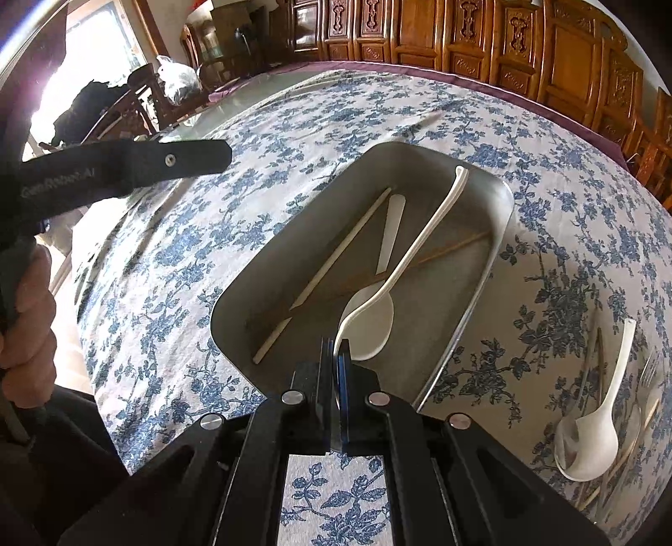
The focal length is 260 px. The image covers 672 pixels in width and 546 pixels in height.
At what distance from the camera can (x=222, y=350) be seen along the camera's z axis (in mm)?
133

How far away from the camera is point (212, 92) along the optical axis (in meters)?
1.111

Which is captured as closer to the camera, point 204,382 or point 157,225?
point 204,382

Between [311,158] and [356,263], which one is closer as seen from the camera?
[356,263]

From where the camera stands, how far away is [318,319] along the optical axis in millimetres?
183

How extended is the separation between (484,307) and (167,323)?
0.271m

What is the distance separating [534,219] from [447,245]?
0.113 m

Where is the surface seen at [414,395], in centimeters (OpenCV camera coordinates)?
(5.0, 7.0, 14.7)

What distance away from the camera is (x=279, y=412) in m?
0.072

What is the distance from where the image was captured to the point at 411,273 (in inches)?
7.44

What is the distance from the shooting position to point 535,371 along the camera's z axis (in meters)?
0.134

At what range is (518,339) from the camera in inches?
5.87

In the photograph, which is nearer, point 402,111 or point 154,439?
point 154,439

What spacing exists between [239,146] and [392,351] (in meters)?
0.380

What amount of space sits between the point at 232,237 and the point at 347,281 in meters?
0.130

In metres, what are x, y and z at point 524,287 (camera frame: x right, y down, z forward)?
(0.152, 0.003, 0.167)

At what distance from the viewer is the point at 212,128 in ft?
1.455

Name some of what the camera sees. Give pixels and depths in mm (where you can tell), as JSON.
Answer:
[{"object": "thin brown chopstick", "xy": [454, 248], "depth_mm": 193}, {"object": "shorter white spoon", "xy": [391, 235], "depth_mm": 204}, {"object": "fork", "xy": [653, 366]}, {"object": "long white spoon", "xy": [414, 252]}, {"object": "pale chopstick", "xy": [331, 260], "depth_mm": 203}, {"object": "metal tray", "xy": [435, 308], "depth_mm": 173}]
